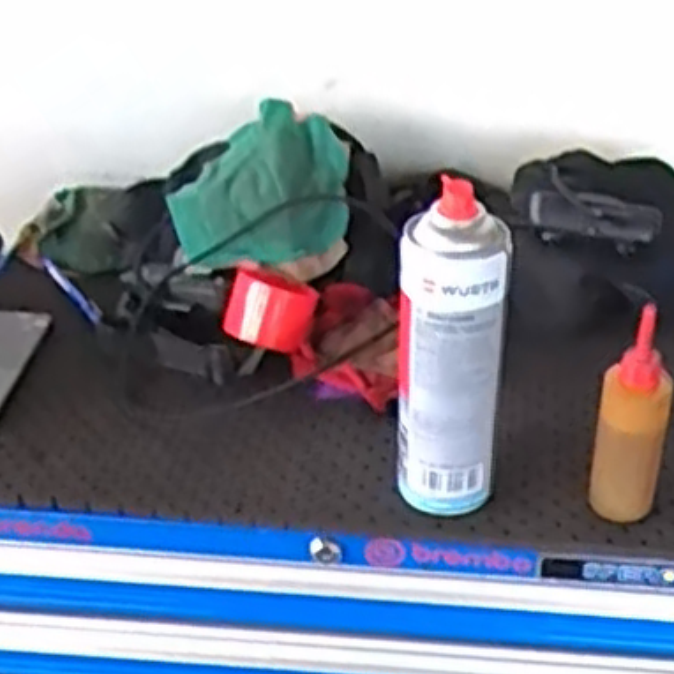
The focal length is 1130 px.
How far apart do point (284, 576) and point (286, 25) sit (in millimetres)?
513

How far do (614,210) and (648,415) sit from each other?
23.6cm

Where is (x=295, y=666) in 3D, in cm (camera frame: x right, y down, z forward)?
(-3.1, 24.8, 84.3)

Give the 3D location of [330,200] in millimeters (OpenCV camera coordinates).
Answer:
(-4, -113, 951)

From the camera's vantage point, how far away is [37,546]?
788mm

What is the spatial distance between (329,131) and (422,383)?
34.8 cm

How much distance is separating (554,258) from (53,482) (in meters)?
0.431

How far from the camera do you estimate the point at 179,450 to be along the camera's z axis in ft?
2.697

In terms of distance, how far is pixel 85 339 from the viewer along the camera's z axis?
0.912m

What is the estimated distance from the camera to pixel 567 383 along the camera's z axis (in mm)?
815

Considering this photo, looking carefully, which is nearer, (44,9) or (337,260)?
(44,9)

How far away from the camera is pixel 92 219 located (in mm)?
1085

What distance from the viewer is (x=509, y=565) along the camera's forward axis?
746 mm

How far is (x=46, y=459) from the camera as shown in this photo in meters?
0.782

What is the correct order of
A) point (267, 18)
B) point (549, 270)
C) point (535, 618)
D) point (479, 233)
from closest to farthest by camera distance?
1. point (479, 233)
2. point (535, 618)
3. point (549, 270)
4. point (267, 18)

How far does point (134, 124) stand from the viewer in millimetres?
1077

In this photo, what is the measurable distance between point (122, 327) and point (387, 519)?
283mm

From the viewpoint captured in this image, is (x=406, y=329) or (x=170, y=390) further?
(x=170, y=390)

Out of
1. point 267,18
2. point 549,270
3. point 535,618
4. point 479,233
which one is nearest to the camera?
point 479,233

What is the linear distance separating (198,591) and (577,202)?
0.426 meters

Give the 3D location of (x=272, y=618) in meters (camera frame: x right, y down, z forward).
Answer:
(-0.046, 0.203, 0.810)

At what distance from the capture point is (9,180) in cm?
118.2

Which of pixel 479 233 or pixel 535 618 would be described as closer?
pixel 479 233
